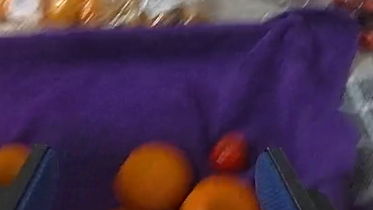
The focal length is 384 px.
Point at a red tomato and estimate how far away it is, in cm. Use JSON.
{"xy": [228, 153], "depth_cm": 22.0}
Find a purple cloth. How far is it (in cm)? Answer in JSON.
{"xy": [125, 92], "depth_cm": 30.2}
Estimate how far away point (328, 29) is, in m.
0.291
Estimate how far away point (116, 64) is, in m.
0.325
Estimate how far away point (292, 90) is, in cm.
24.1
